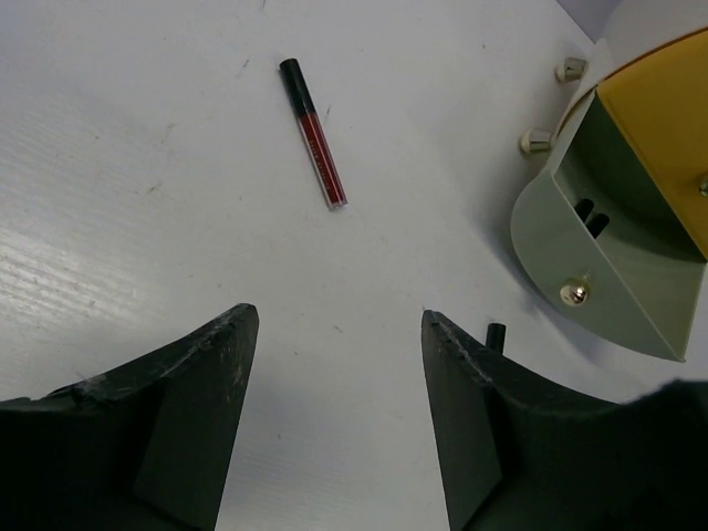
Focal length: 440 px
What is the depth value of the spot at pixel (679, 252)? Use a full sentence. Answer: The camera sees the spot at pixel (679, 252) at a depth of 42.0 centimetres.
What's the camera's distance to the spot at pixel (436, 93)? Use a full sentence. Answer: Along the camera's viewing axis, the spot at pixel (436, 93) is 37.3 centimetres out.
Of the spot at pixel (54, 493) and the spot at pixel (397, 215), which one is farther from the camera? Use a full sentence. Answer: Of the spot at pixel (397, 215) and the spot at pixel (54, 493), the more remote from the camera is the spot at pixel (397, 215).
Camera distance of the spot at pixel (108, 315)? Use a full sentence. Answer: The depth of the spot at pixel (108, 315) is 22.2 centimetres.
